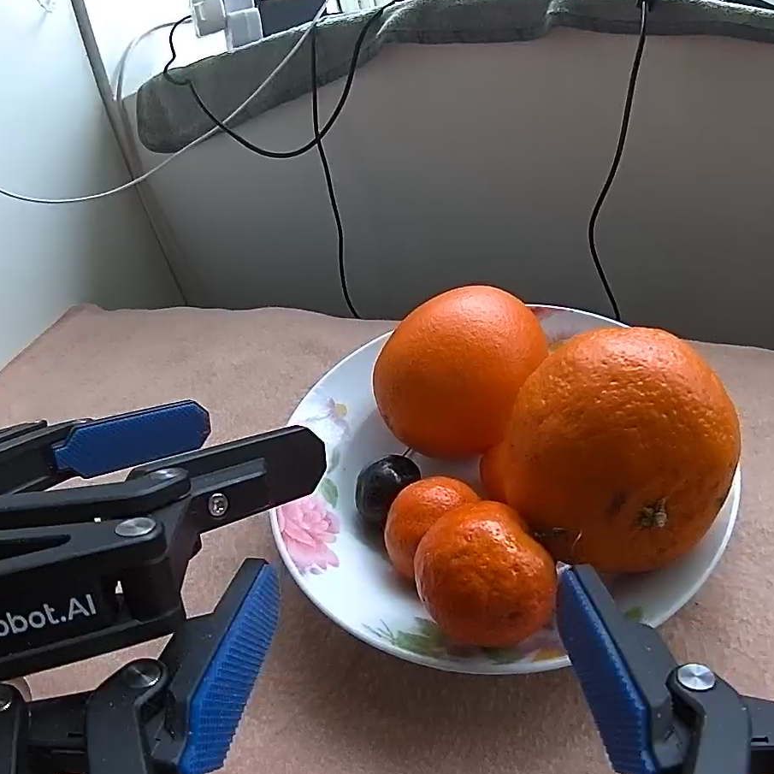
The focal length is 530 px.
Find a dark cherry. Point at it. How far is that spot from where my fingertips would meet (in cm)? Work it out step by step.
Where the fingertips would meet: pixel (418, 583), depth ≈ 12.9 cm
Dark cherry: pixel (384, 489), depth ≈ 19.3 cm
Ahead = object depth - fingertip depth = 19.3 - 12.9 = 6.4 cm
Right of the fingertips ≈ -1.2 cm
Down from the fingertips ≈ -1.8 cm
Total distance = √(ahead² + right² + down²) = √(6.4² + (-1.2)² + (-1.8)²) = 6.8 cm
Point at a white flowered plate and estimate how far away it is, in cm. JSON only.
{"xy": [324, 547], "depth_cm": 18.2}
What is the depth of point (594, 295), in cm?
39.6
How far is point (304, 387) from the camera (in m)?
0.289
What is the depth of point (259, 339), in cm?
33.1
